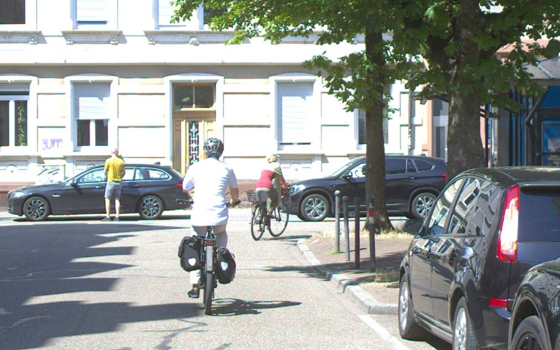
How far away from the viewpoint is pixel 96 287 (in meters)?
18.7

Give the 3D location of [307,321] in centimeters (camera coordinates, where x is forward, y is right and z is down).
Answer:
(1504, 28, 148)

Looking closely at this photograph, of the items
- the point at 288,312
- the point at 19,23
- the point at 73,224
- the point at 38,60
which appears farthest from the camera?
the point at 19,23

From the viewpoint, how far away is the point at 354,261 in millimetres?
22798

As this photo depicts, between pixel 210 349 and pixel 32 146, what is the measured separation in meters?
31.7

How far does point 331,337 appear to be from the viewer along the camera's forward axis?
13589mm

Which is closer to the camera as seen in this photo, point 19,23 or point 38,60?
point 38,60

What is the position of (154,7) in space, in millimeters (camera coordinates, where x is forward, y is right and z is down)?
(43395, -3701, -4903)

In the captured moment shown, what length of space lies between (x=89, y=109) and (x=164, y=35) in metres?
3.11

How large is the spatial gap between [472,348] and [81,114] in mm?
33402

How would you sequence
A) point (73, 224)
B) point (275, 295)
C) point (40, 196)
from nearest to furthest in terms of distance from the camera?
1. point (275, 295)
2. point (73, 224)
3. point (40, 196)

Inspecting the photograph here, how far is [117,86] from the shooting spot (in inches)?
1716

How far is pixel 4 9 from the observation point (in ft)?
142

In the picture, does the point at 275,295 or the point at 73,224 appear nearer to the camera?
the point at 275,295

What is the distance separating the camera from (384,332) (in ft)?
46.4

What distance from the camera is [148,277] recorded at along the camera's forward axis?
66.4ft

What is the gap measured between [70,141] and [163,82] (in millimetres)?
3238

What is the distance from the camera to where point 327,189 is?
3530cm

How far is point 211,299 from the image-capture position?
51.1 ft

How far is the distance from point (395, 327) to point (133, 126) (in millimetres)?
29506

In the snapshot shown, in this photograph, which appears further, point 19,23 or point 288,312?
point 19,23

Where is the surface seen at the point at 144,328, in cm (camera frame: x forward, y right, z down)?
(1405, -129, 146)

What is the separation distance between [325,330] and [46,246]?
14.4m
